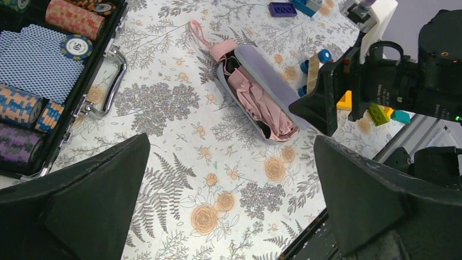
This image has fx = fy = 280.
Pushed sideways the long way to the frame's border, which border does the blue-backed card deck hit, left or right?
right

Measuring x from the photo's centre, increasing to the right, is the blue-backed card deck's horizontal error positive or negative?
negative

